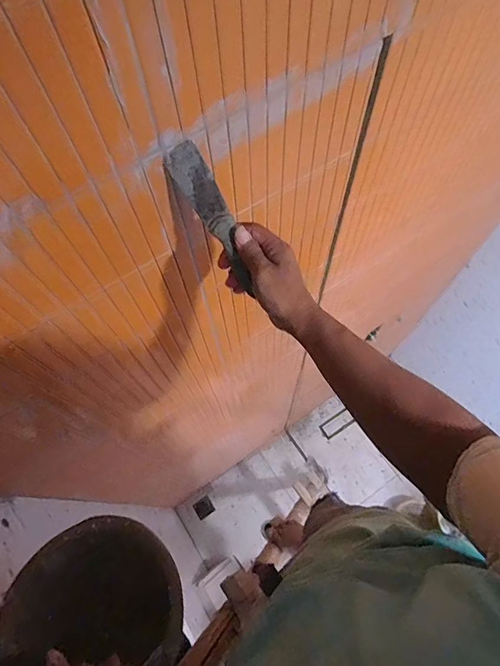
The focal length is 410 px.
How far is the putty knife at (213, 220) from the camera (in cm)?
47.1
